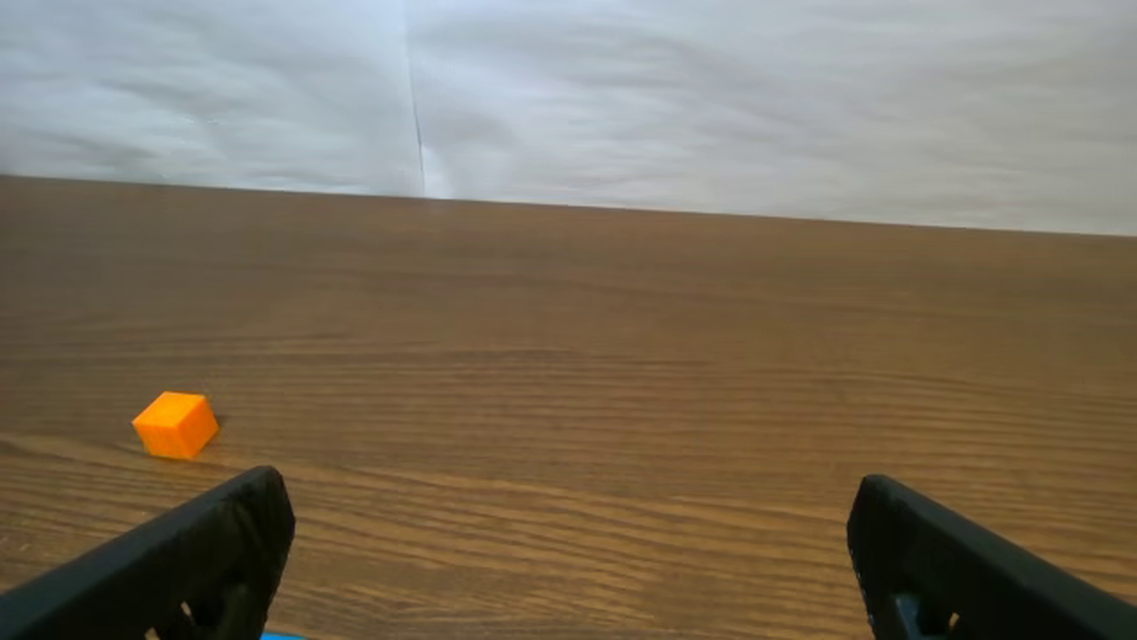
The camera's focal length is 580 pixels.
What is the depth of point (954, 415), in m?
0.37
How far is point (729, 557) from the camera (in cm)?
28.5
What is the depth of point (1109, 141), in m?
0.55
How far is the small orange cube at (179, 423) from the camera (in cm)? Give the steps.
Actual span ≈ 4.0 cm
Endpoints: (150, 450), (205, 400)
Apparent span = √((205 - 150)² + (450 - 400)²) = 74 px
Depth = focal length × actual span / apparent span = 580 × 4.0 / 74 = 31.4 cm
